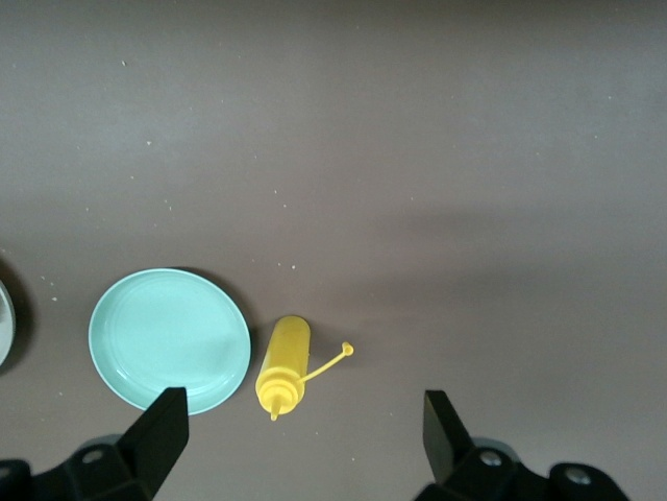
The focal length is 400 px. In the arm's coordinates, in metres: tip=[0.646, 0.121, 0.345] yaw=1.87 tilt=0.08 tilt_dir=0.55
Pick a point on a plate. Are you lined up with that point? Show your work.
Plate: pixel (165, 329)
Going straight down, the gripper lands at: (319, 247)
Gap right in the image ~ -0.201 m
Gap up in the image ~ -0.102 m
Image right, in the arm's axes = (cos(yaw), sin(yaw)) = (cos(1.87), sin(1.87)) = (-0.295, 0.956)
Image up, in the arm's axes = (-sin(yaw), cos(yaw)) = (-0.956, -0.295)
Move = gap right * image right + gap up * image up = -0.201 * (-0.295, 0.956) + (-0.102) * (-0.956, -0.295) = (0.157, -0.162) m
Target = tip + move = (0.646, 0.121) + (0.157, -0.162) = (0.803, -0.041) m
Length of the move = sqrt(0.157**2 + (-0.162)**2) = 0.226 m
Lined up (within 0.02 m)? 0.226 >= 0.02, so no
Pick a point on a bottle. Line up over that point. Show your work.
Bottle: pixel (281, 380)
Going straight down, the gripper lands at: (319, 247)
Gap right in the image ~ -0.037 m
Gap up in the image ~ -0.102 m
Image right, in the arm's axes = (cos(yaw), sin(yaw)) = (cos(1.87), sin(1.87)) = (-0.295, 0.956)
Image up, in the arm's axes = (-sin(yaw), cos(yaw)) = (-0.956, -0.295)
Move = gap right * image right + gap up * image up = -0.037 * (-0.295, 0.956) + (-0.102) * (-0.956, -0.295) = (0.108, -0.005) m
Target = tip + move = (0.646, 0.121) + (0.108, -0.005) = (0.754, 0.116) m
Length of the move = sqrt(0.108**2 + (-0.005)**2) = 0.108 m
Lined up before the move (within 0.02 m)? 0.108 >= 0.02, so no
